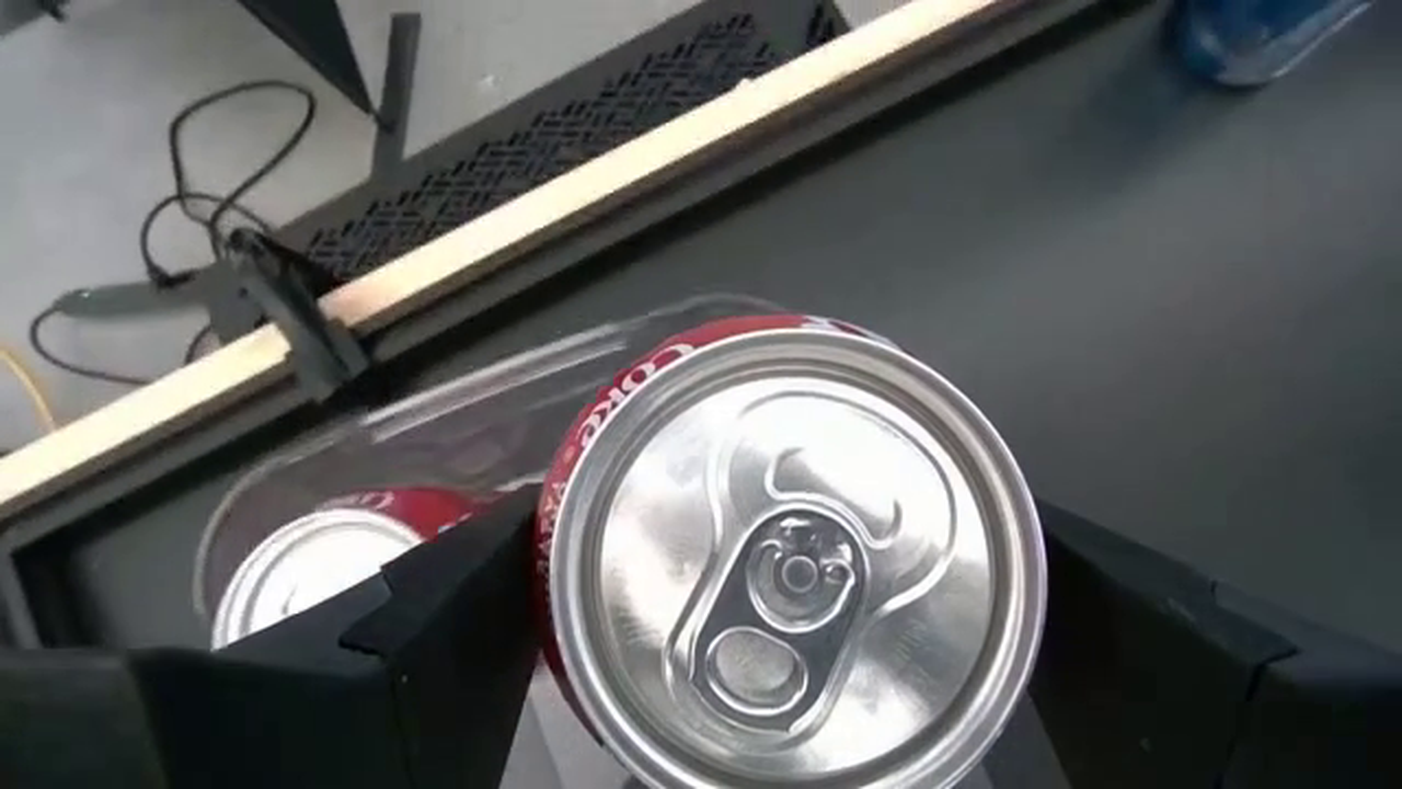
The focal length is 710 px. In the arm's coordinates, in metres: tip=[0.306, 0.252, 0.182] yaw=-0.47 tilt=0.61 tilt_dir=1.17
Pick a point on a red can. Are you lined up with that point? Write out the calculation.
Red can: at (789, 575)
Where the gripper would land, going straight down: (774, 524)
Offset right in the picture ≈ 0.001 m
Offset up in the picture ≈ -0.008 m
Picture right, in the arm's axes = (cos(yaw), sin(yaw)) = (cos(-0.47), sin(-0.47)) = (0.892, -0.453)
Picture up, in the arm's axes = (-sin(yaw), cos(yaw)) = (0.453, 0.892)
Move = offset right × picture right + offset up × picture up = 0.001 × (0.892, -0.453) + (-0.008) × (0.453, 0.892) = (-0.003, -0.008) m
Goal = tip + move = (0.306, 0.252) + (-0.003, -0.008) = (0.303, 0.244) m
Length of the move = √((-0.003)² + (-0.008)²) = 0.009 m
Lined up (within 0.02 m)? 0.009 < 0.02, so yes
